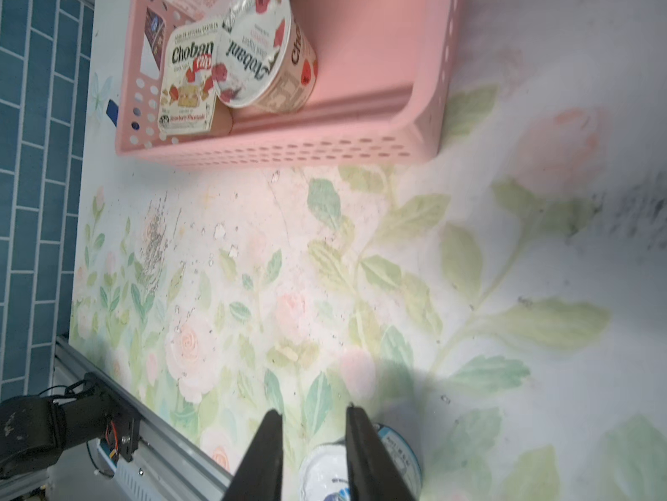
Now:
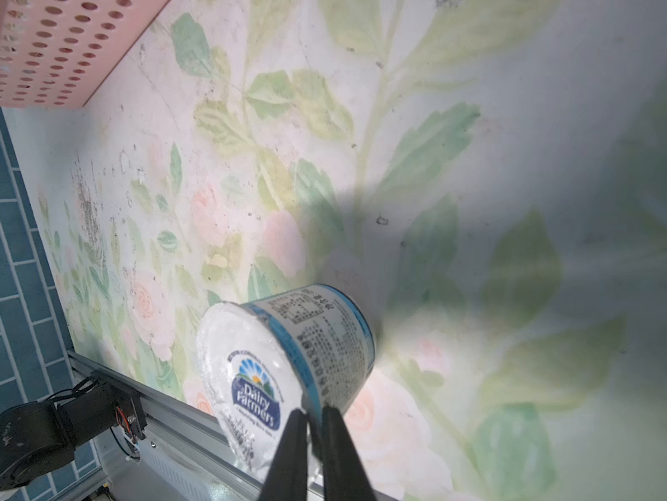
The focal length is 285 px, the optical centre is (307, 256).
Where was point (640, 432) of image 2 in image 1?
out of view
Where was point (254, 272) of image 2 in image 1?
[322, 378]
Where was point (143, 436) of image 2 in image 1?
[130, 459]
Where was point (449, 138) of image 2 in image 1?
[507, 376]
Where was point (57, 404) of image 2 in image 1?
[55, 403]
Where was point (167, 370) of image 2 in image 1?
[189, 411]
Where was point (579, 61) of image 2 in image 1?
[592, 380]
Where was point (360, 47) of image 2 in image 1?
[461, 289]
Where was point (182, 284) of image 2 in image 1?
[240, 350]
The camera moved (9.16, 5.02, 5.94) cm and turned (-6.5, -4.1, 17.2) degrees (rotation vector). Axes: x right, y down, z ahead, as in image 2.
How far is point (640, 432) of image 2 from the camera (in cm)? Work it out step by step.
Match in image 1: out of view, so can't triangulate
Depth by eye ~ 9.5 cm
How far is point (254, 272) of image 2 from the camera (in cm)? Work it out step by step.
Match in image 1: (322, 378)
Lens distortion: small, but non-square pixels can throw off triangulation
Depth by eye ~ 19.8 cm
